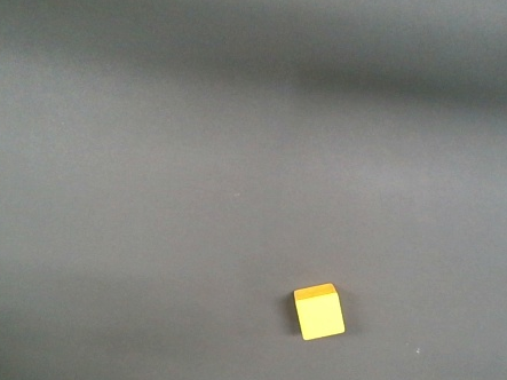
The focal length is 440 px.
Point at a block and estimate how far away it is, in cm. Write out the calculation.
Pixel: (318, 311)
Endpoints: (314, 286), (324, 337)
Apparent span = √((324 − 314)² + (337 − 286)²) = 52 px
Physical span ≈ 6.2 cm
Distance from the camera = focal length × physical span ÷ apparent span = 440 × 6.2 ÷ 52 = 52.5 cm
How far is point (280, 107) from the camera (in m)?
0.530
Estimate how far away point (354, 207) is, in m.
0.548
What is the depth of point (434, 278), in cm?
56.1
